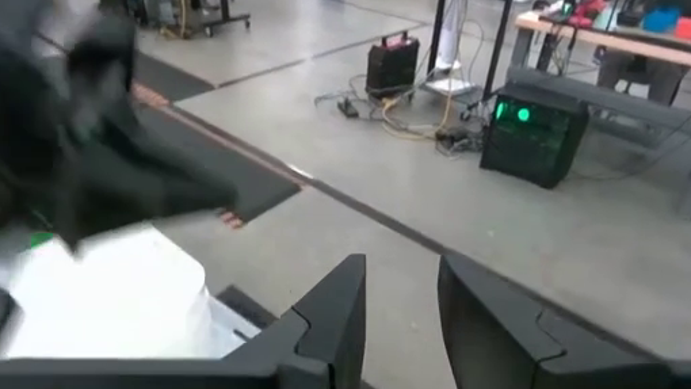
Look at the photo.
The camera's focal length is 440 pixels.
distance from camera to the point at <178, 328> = 0.33 m
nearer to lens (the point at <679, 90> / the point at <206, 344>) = the point at <206, 344>
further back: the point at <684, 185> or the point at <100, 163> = the point at <684, 185>
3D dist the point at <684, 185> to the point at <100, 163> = 3.20 m
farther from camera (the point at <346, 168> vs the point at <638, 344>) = the point at <346, 168>
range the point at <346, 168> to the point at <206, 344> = 2.25 m
